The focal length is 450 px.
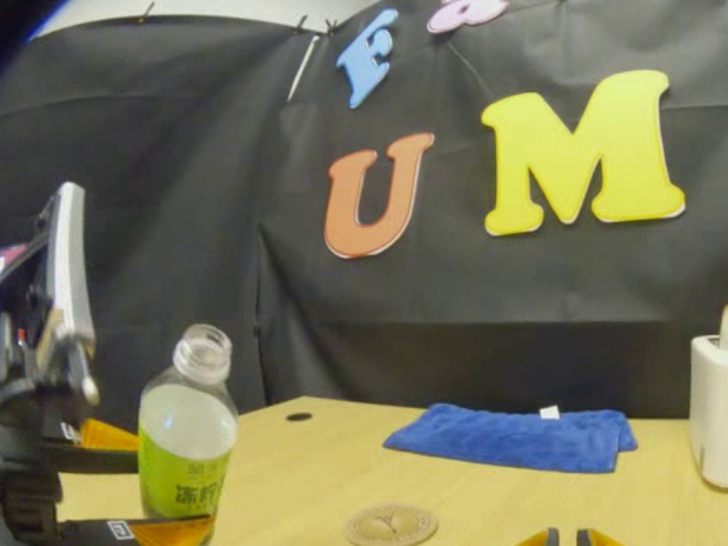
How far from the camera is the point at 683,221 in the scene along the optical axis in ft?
1.62

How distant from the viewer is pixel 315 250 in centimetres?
112.1

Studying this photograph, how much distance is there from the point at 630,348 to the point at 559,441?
0.20m

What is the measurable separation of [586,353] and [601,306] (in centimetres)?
8.7

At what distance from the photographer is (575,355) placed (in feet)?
1.97

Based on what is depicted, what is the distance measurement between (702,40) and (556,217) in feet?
1.51

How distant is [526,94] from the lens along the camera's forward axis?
2.428 feet

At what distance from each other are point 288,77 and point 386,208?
3.063 feet

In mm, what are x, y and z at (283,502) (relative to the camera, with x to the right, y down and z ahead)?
(-121, 273, 434)

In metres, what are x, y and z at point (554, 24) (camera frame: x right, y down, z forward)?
(0.303, -0.612, 0.727)

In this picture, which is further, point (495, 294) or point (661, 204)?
point (495, 294)

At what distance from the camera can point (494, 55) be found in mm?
826

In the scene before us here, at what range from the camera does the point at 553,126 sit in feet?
2.24

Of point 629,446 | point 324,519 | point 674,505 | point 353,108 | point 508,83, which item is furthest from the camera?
point 353,108

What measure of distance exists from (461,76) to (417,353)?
26.75 inches

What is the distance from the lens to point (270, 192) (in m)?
1.34

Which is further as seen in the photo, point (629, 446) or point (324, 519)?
point (629, 446)

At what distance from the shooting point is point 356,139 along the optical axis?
1.11 meters

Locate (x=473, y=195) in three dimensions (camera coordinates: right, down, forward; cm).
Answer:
(19.4, -16.5, 79.1)

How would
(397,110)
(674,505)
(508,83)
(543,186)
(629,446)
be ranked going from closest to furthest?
(674,505) → (629,446) → (543,186) → (508,83) → (397,110)

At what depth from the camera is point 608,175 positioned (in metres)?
0.59

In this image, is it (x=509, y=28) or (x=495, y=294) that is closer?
(x=495, y=294)

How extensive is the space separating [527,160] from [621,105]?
0.20m
